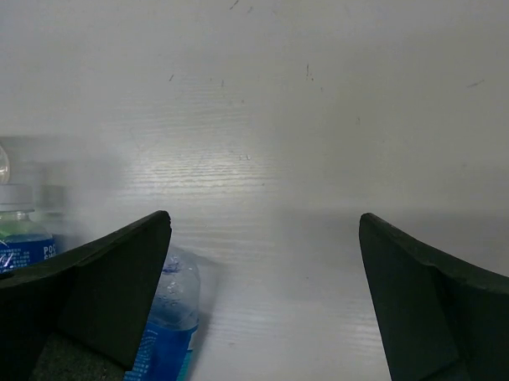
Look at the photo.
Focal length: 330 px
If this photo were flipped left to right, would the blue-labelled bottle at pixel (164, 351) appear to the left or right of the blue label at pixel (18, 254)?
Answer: left
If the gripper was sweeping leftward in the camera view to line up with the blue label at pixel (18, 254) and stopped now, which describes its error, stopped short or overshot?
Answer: stopped short
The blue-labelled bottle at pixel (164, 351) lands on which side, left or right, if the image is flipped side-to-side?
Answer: right
